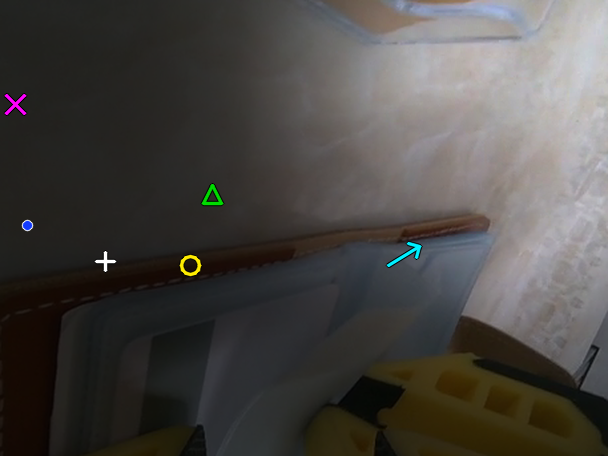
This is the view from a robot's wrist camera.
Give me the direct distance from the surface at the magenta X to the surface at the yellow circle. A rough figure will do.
Approximately 4 centimetres

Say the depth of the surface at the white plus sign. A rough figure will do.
Approximately 8 centimetres

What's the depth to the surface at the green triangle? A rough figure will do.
Approximately 9 centimetres

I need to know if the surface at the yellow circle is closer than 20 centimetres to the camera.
Yes

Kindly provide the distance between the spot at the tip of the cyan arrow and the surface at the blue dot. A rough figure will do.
Approximately 10 centimetres

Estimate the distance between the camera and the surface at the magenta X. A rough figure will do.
Approximately 6 centimetres

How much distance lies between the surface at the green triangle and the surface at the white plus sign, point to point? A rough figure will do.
Approximately 2 centimetres

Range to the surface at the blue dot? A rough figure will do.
Approximately 7 centimetres

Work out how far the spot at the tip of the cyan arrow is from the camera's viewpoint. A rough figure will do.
Approximately 14 centimetres

